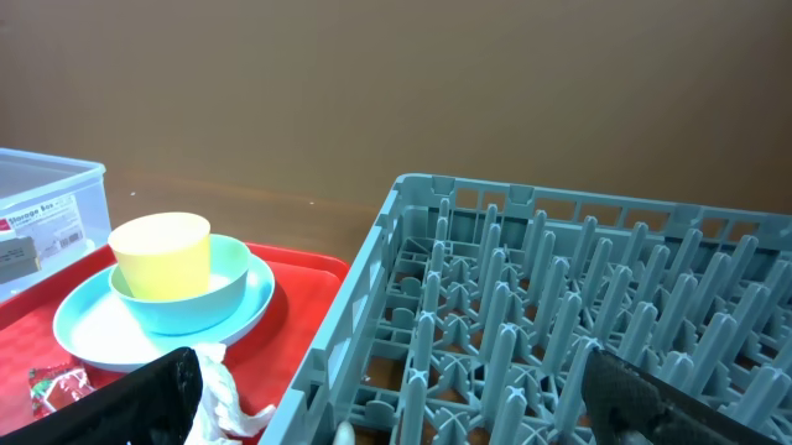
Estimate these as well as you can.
To push the small light blue bowl located at (x=177, y=317) off the nearer of the photo's left and right edges, which side of it do I poke, left or right?
A: left B: right
B
If the left and right halves of the photo were swapped, would the part of the small light blue bowl located at (x=177, y=317) end up in the left half?
A: yes B: no
B
